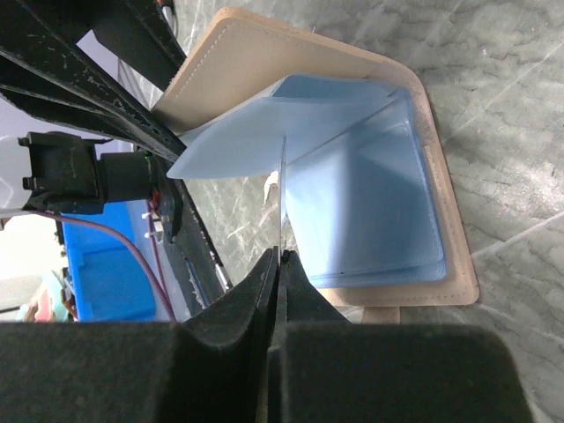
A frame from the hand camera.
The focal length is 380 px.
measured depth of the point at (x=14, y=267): 103 inches
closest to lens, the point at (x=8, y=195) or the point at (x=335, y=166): The point at (x=335, y=166)
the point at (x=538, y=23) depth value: 4 inches
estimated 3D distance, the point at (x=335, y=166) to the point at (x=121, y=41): 4 inches
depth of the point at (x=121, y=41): 7 inches
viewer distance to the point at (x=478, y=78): 5 inches
